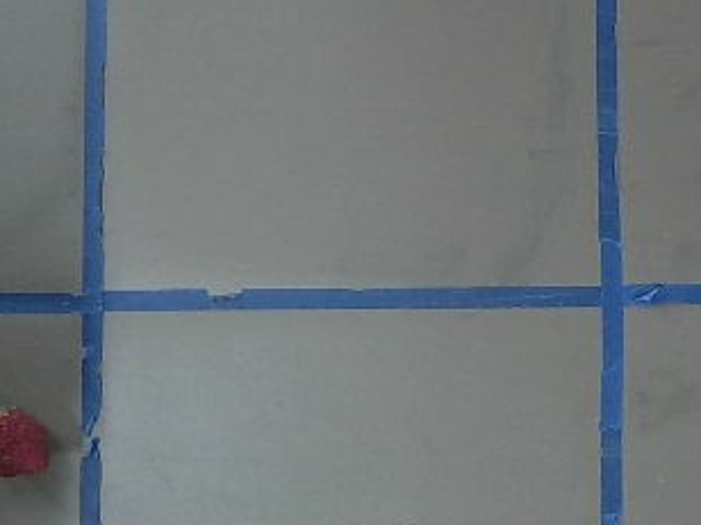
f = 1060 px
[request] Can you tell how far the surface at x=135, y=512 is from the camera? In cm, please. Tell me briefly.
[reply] Approximately 50.8 cm.
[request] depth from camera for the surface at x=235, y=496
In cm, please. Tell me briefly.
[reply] 50.3 cm from the camera.
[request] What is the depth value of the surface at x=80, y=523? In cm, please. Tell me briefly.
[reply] That's 51.1 cm.
